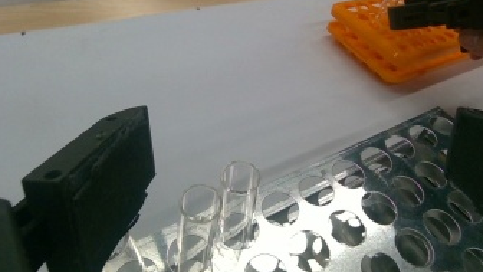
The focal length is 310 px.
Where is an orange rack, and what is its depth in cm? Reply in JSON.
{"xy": [400, 53], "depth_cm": 32.9}
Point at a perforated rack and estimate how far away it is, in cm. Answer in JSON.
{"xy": [365, 220], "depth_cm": 22.5}
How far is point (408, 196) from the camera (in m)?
0.25
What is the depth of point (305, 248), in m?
0.20
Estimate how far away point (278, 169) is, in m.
0.26
